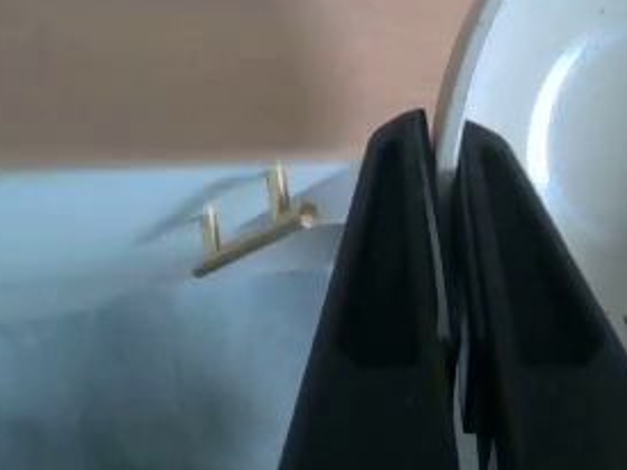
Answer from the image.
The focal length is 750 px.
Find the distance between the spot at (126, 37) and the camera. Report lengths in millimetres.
200 mm
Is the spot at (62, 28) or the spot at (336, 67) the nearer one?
The spot at (62, 28)
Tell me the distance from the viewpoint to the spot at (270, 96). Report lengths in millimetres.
219 mm
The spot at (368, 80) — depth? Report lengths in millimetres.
239 mm
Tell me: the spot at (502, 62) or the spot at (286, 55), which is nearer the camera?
The spot at (502, 62)
